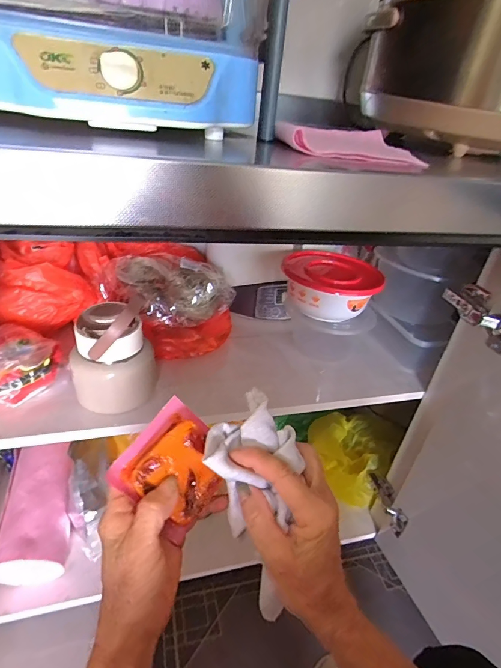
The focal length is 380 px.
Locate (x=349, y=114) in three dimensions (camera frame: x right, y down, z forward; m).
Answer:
(0.202, -0.448, 0.768)

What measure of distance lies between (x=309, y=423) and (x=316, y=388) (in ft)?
0.835

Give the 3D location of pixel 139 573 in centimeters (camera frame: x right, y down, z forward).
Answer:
(-7.3, 15.8, 24.8)

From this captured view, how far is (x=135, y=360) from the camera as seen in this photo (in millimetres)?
524

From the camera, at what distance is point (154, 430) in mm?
312

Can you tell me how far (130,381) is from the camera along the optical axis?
1.734 feet

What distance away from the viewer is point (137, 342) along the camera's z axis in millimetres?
515

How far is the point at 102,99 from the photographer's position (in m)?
0.319

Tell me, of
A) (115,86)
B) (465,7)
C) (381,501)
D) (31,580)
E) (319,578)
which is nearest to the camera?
(319,578)

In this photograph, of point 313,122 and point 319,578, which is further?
point 313,122

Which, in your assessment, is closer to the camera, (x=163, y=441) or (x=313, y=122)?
(x=163, y=441)

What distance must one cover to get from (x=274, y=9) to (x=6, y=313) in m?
0.565

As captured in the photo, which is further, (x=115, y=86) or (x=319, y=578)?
(x=115, y=86)

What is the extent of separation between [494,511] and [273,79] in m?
0.970

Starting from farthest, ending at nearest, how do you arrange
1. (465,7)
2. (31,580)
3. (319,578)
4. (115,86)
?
(31,580), (465,7), (115,86), (319,578)

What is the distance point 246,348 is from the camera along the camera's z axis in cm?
70.3

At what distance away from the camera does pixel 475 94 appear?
490mm

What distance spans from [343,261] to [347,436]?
43.2 centimetres

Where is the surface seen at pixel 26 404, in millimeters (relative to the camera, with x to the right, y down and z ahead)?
(-315, 99, 530)

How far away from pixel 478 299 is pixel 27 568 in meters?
0.813

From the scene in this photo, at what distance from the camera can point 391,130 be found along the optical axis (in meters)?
0.647

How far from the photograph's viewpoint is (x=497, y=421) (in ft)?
3.800

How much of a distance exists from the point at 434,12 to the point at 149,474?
2.338 ft
